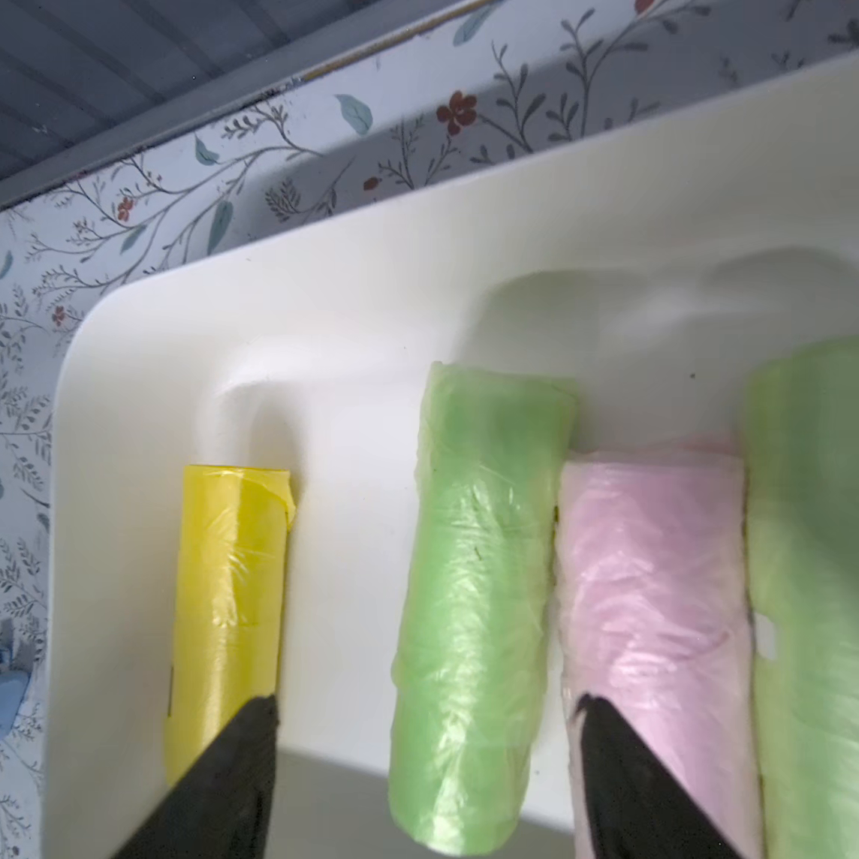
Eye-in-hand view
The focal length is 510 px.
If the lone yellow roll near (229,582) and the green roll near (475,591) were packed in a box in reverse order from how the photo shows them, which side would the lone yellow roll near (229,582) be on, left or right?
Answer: Right
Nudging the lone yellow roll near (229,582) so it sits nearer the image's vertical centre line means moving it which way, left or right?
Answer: Right
